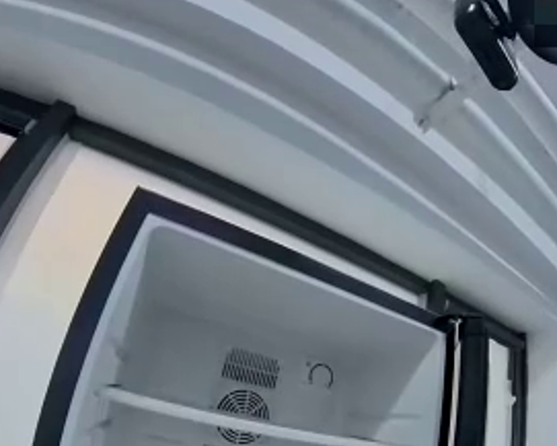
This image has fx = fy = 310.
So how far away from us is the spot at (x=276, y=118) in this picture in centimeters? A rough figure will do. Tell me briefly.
Roughly 97 cm from the viewpoint.
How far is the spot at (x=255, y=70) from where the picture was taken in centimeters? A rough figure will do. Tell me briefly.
Maybe 101 cm.
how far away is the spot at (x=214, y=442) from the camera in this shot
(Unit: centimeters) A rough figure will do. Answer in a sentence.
The depth is 36 cm.
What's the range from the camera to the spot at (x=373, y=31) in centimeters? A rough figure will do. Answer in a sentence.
It's 79 cm away.
